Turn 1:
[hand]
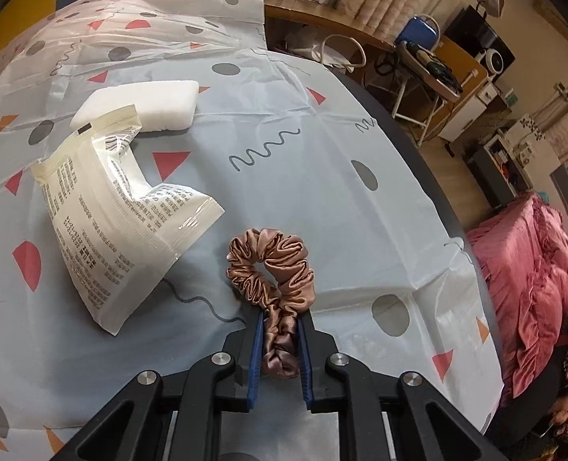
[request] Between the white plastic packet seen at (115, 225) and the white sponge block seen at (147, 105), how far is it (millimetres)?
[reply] 102 millimetres
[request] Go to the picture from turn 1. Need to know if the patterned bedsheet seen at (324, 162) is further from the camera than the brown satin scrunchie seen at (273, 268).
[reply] Yes
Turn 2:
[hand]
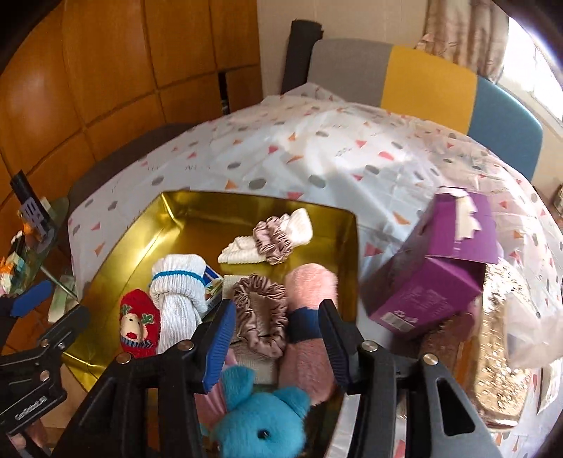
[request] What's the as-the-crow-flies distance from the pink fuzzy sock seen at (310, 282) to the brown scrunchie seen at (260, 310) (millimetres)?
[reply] 50 millimetres
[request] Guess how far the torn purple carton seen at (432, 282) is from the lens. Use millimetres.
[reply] 124 millimetres
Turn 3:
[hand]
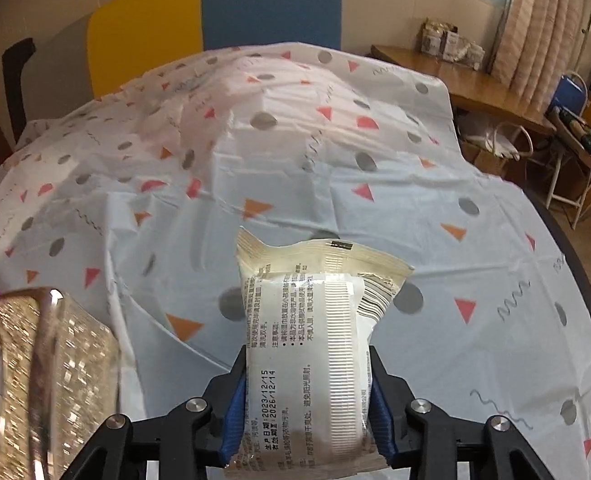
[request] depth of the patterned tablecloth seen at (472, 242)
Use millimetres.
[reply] 272 millimetres
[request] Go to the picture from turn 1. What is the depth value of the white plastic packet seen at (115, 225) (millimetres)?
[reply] 90 millimetres
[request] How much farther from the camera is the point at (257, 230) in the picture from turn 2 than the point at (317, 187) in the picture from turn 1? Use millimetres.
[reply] 58 millimetres
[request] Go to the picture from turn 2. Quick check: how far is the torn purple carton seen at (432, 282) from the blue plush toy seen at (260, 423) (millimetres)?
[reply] 152 millimetres
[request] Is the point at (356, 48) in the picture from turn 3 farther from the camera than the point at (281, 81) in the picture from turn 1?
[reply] Yes
